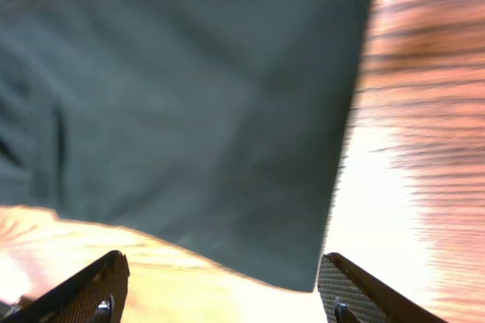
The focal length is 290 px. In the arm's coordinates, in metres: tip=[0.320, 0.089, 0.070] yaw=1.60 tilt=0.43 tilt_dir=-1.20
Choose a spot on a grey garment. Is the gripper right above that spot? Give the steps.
Grey garment: pixel (142, 115)
Where the gripper would land: (282, 152)
Gap right in the picture ≈ -0.081 m
Gap up in the picture ≈ 0.011 m
Picture right, in the arm's axes = (cos(yaw), sin(yaw)) = (cos(1.60), sin(1.60)) = (-0.029, 1.000)
Picture up, in the arm's axes = (-sin(yaw), cos(yaw)) = (-1.000, -0.029)
Move = gap right * picture right + gap up * picture up = -0.081 * (-0.029, 1.000) + 0.011 * (-1.000, -0.029) = (-0.009, -0.081) m
New position = tip + move = (0.320, 0.089) + (-0.009, -0.081) = (0.311, 0.008) m
Distance to move = sqrt((-0.009)^2 + (-0.081)^2) = 0.081 m
Lined up (within 0.02 m)? 0.081 >= 0.02, so no
